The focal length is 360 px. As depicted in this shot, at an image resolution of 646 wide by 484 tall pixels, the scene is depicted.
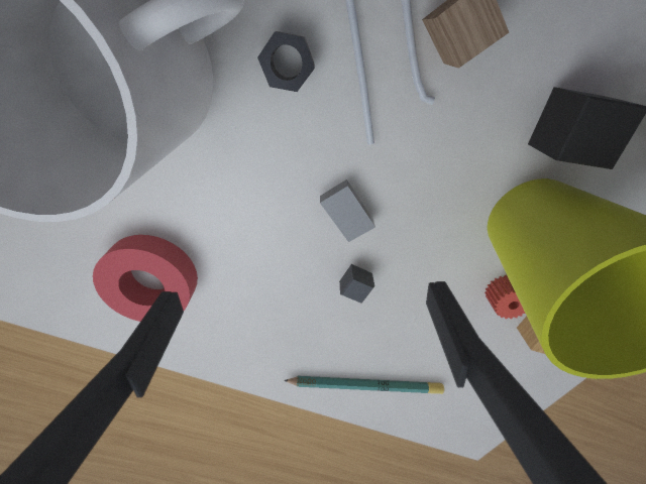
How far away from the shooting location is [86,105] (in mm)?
202

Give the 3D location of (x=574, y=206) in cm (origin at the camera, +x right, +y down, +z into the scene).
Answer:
(13.0, -1.9, 18.4)

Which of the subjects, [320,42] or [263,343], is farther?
[263,343]

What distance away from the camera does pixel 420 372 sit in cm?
32.6

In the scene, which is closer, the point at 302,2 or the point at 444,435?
the point at 302,2

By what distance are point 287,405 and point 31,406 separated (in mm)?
980

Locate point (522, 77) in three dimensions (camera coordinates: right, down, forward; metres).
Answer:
(0.111, -0.092, 0.198)

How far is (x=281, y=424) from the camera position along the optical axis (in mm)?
1421

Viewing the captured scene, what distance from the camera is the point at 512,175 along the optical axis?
0.749 ft

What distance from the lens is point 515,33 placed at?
0.615ft

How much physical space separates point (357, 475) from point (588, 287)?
175.0cm

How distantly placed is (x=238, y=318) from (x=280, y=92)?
0.584ft

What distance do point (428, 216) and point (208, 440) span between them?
5.228 feet

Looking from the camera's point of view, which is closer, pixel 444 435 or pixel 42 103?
pixel 42 103

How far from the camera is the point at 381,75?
0.649 feet

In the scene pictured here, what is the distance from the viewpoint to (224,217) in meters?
0.244

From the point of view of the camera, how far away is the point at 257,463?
5.159 ft
